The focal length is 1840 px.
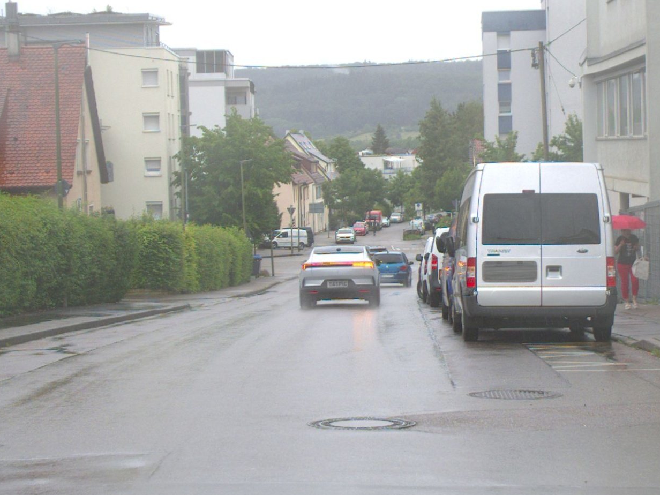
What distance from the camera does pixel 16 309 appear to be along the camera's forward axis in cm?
3481

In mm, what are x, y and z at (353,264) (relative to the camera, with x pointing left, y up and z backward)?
(-563, -412, -44323)

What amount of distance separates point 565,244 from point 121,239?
79.3 ft

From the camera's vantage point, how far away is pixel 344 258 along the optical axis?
4433 centimetres

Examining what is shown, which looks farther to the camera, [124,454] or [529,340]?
[529,340]

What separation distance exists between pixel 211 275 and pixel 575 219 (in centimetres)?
4575

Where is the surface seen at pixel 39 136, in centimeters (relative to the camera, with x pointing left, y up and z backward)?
(1075, 407, -6786)

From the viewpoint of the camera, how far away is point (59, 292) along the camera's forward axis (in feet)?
130

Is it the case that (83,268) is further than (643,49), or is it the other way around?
(643,49)

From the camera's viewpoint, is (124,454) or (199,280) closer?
(124,454)

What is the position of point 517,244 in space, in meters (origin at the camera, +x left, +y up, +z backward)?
(-2.36, 0.04, -23.06)

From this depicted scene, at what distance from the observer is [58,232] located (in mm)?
38106

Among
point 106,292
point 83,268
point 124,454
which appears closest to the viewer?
point 124,454

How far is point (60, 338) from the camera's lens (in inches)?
1163

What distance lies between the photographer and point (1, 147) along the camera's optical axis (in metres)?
66.9

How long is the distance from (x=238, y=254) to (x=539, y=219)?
172 feet

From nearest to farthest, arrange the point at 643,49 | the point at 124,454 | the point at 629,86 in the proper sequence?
1. the point at 124,454
2. the point at 643,49
3. the point at 629,86

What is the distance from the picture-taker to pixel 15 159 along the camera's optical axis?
67292 millimetres

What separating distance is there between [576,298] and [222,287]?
48.9 m

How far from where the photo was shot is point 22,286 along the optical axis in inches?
1358

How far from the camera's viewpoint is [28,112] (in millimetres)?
68600

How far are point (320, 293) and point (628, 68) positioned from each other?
15742mm

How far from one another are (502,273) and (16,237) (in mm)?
14057
